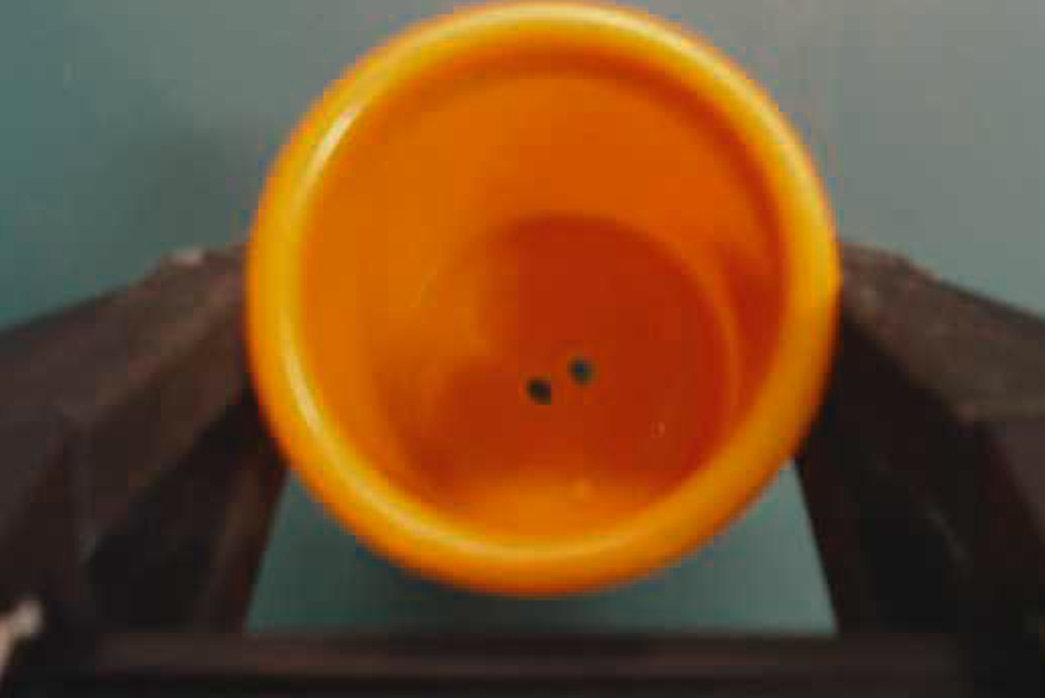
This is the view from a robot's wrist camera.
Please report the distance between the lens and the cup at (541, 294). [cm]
The range from the camera to the cup at (541, 294) is 15.8 cm.
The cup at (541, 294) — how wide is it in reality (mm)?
To fit around the cup at (541, 294), the fingers should spread 54 mm.
